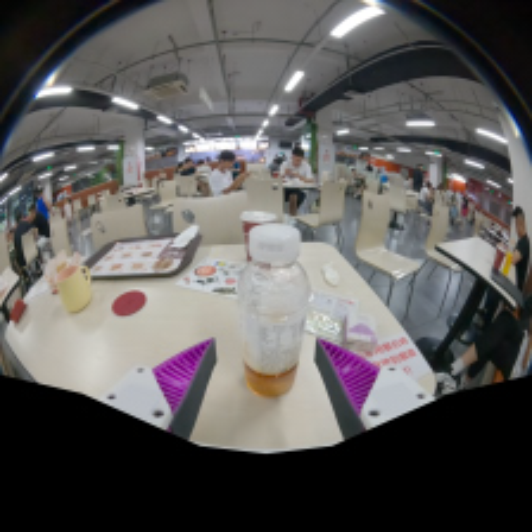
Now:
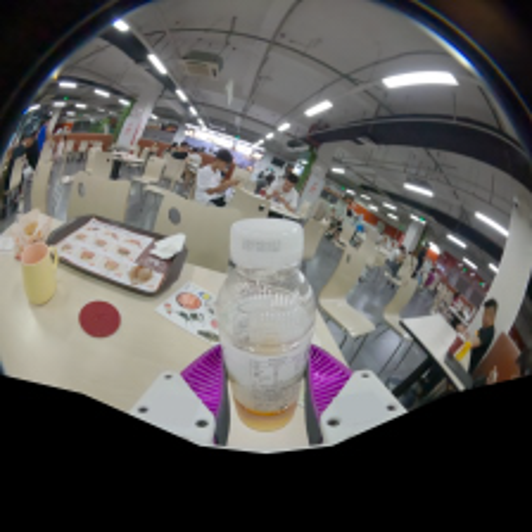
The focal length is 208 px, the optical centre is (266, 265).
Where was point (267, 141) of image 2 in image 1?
[265, 129]
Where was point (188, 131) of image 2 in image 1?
[188, 148]
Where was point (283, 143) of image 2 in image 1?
[282, 125]
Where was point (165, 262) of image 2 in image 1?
[182, 250]
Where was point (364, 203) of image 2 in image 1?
[380, 154]
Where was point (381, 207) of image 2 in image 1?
[396, 153]
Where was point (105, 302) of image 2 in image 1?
[133, 291]
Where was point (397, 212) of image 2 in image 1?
[413, 153]
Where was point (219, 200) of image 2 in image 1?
hidden
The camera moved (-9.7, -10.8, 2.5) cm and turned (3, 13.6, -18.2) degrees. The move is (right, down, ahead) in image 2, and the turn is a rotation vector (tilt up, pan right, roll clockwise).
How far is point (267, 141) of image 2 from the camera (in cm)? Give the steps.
In image 1: (265, 129)
Lens distortion: too large to triangulate
Depth by eye ≈ 724.1 cm
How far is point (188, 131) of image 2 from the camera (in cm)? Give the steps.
In image 1: (188, 148)
Lens distortion: too large to triangulate
Depth by eye ≈ 628.1 cm
